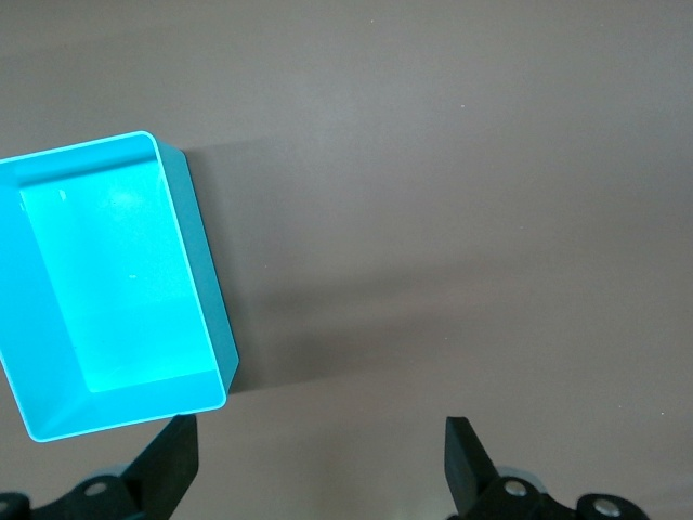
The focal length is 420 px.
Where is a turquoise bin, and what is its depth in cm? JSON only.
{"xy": [116, 338], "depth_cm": 57.5}
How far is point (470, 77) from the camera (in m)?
0.51
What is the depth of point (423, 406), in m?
0.60
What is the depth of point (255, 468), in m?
0.62
